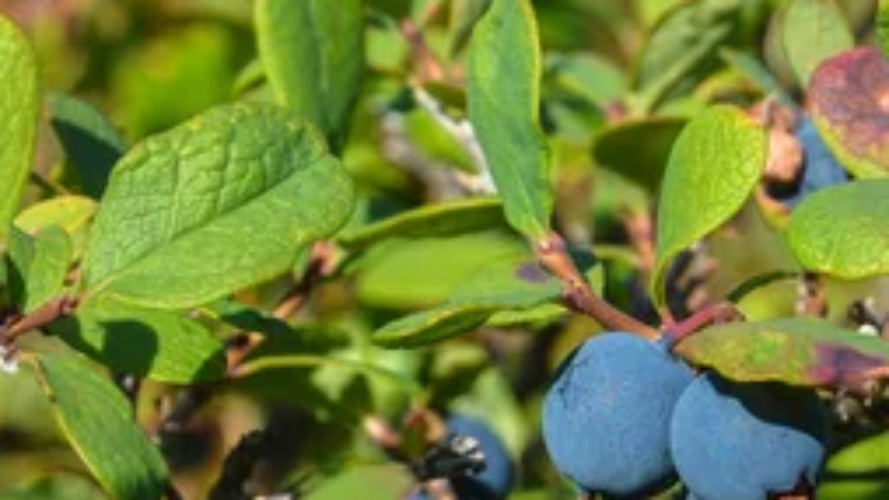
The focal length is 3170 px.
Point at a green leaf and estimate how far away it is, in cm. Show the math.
Location: (215, 208)
Edge pixels: (85, 267), (327, 155)
Size in the image = √((327 - 85)² + (267 - 155)²) = 267 px
Physical size ≈ 1.5 cm
Distance = focal length · physical size / size in the image = 3170 · 1.5 / 267 = 17.8 cm
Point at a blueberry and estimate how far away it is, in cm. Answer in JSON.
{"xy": [614, 417], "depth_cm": 17.9}
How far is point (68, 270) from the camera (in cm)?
18.6
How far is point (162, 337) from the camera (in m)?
0.189
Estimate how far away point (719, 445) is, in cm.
17.5
